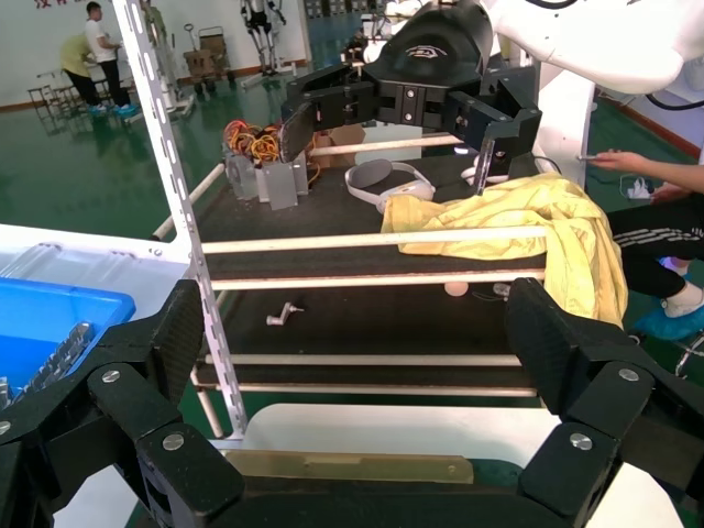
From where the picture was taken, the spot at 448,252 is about 47.9 inches away.
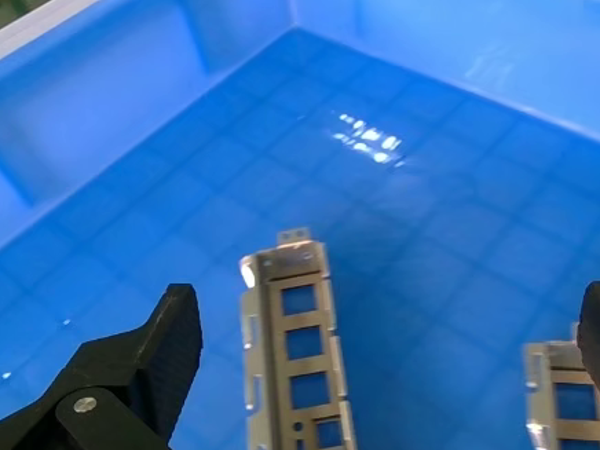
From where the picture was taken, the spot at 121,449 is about 3.7 inches away.
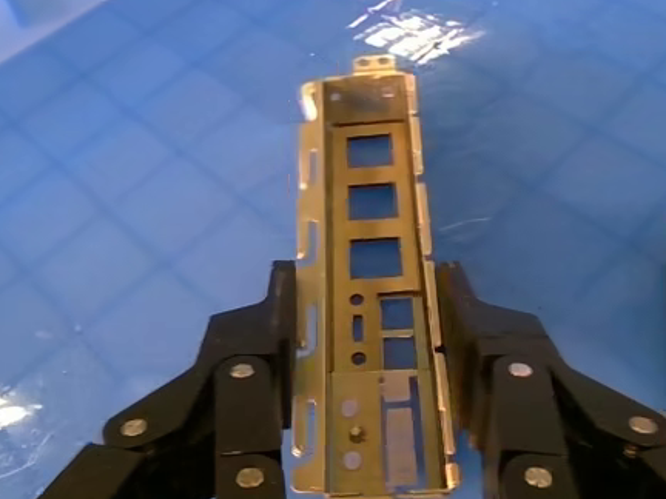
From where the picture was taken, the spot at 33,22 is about 12.0 inches away.
